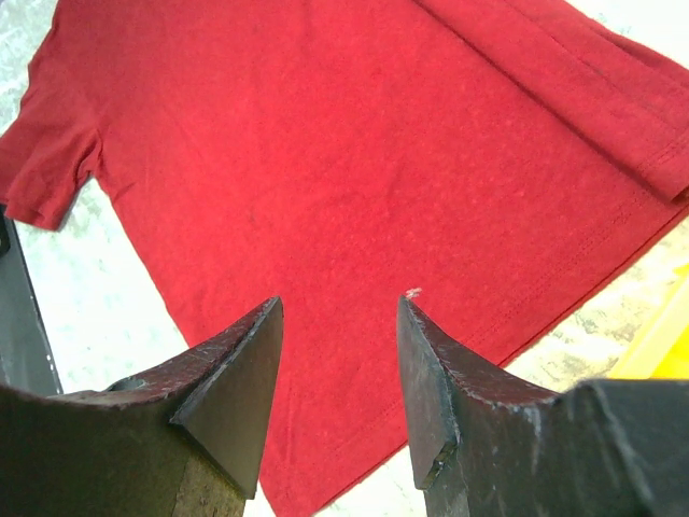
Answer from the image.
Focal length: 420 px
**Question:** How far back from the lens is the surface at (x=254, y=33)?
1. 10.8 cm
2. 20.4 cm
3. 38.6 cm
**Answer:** 3. 38.6 cm

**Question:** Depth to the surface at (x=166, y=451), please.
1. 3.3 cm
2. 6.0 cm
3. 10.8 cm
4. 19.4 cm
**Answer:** 2. 6.0 cm

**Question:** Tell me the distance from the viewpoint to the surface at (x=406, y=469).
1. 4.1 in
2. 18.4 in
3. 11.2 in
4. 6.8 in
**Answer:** 3. 11.2 in

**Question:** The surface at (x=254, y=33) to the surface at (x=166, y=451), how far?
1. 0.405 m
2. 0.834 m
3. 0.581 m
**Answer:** 1. 0.405 m

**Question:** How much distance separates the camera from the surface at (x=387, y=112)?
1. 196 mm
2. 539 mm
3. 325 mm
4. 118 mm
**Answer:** 3. 325 mm

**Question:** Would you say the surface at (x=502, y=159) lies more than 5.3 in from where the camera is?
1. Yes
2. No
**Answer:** 1. Yes

